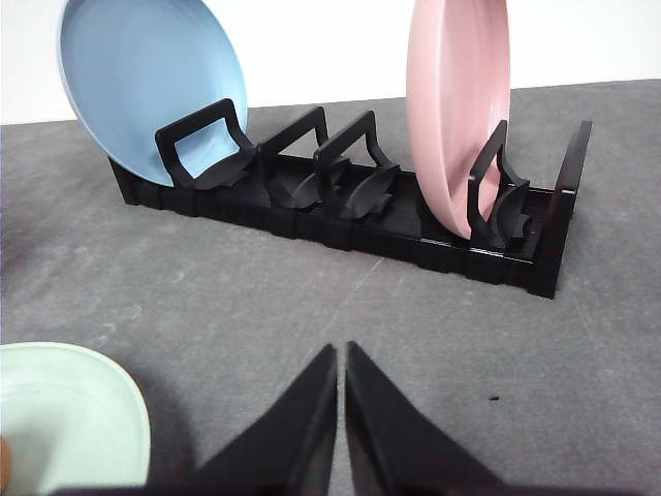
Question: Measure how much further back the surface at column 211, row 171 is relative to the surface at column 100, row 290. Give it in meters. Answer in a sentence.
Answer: Relative to the camera, the surface at column 211, row 171 is deeper than the surface at column 100, row 290 by 0.114 m.

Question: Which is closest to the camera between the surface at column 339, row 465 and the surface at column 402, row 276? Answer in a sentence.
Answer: When the surface at column 339, row 465 and the surface at column 402, row 276 are compared by distance to the camera, the closer is the surface at column 339, row 465.

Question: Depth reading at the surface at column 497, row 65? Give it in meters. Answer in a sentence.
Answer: Seen from the camera, the surface at column 497, row 65 lies at a depth of 0.397 m.

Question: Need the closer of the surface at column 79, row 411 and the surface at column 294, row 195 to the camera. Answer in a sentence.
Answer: Of the surface at column 294, row 195 and the surface at column 79, row 411, the one nearer the lens is the surface at column 79, row 411.

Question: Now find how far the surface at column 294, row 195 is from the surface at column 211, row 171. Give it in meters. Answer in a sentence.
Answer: A straight line from the surface at column 211, row 171 to the surface at column 294, row 195 would be 0.114 m long.

